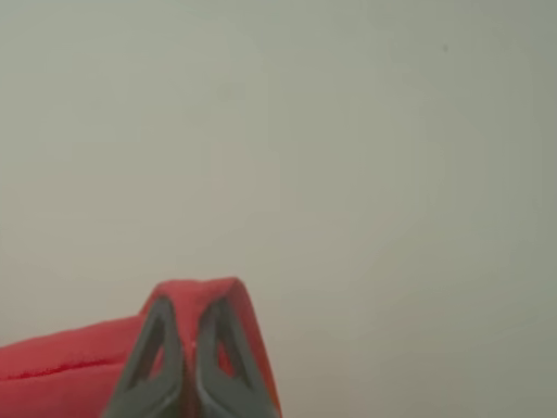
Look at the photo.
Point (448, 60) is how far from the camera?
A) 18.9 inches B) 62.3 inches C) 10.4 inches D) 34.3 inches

C

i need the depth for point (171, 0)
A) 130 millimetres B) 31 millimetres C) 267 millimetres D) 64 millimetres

C

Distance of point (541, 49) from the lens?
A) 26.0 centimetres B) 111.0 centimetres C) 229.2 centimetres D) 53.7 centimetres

A

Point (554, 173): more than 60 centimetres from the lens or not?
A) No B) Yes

A

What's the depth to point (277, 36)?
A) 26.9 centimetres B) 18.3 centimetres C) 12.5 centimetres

A

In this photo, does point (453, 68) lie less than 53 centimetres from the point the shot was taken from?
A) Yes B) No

A

